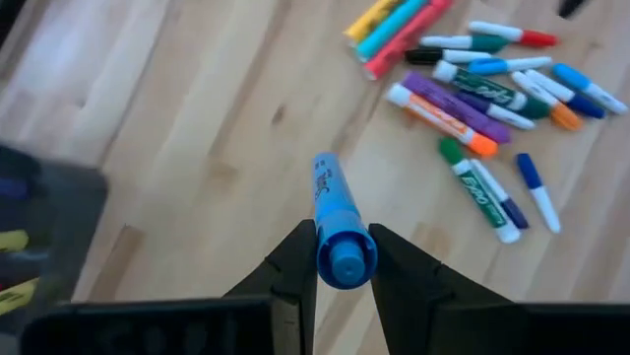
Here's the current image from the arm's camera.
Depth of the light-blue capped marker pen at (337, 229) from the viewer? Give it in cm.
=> approx. 9.3 cm
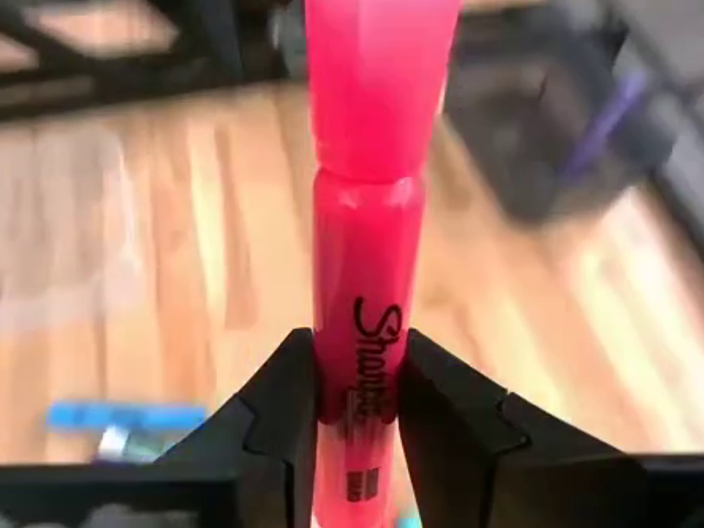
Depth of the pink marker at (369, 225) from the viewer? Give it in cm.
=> approx. 7.2 cm
